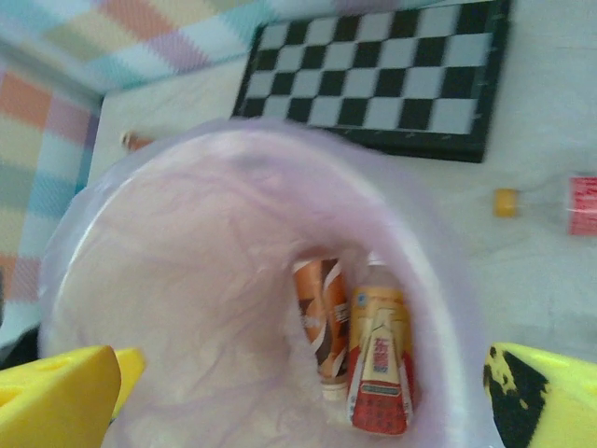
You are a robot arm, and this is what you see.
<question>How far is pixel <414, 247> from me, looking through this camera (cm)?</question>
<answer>Its depth is about 14.7 cm.</answer>
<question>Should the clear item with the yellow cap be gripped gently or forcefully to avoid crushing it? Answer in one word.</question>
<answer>Gently</answer>
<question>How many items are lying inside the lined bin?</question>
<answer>Two items</answer>
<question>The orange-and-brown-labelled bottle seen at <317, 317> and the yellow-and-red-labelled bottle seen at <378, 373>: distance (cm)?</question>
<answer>Around 9.0 cm, point to point.</answer>
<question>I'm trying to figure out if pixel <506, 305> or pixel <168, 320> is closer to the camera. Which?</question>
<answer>I'd say pixel <168, 320>.</answer>
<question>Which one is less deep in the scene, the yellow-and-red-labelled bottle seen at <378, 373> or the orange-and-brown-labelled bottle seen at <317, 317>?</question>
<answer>Pretty sure it's the yellow-and-red-labelled bottle.</answer>
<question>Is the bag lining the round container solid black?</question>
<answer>No, the lining is a pale, whitish-lilac translucent plastic.</answer>
